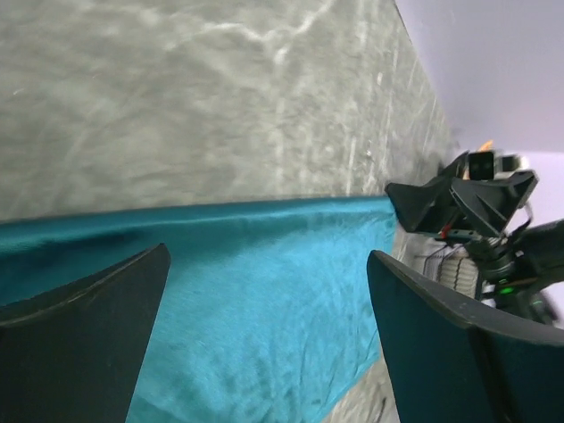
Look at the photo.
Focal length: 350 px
- How far does the camera sit from pixel x=104, y=128?
a) 144 mm b) 208 mm c) 300 mm d) 433 mm
- a) 144 mm
- Pixel x=329, y=100 is further than pixel x=416, y=371 by how much?
a) 205 mm b) 437 mm c) 935 mm
- a) 205 mm
- Is pixel x=33, y=286 in front of pixel x=470, y=405, as seen from the camera?
a) Yes b) No
- b) No
- Let me know the depth of pixel x=483, y=212.
a) 698 mm b) 382 mm
- b) 382 mm
- Need depth of pixel x=429, y=413 from the camera.
a) 188 mm b) 414 mm c) 86 mm
- c) 86 mm
- Pixel x=416, y=371 to pixel x=483, y=212, how far?
a) 345 mm b) 697 mm
- a) 345 mm
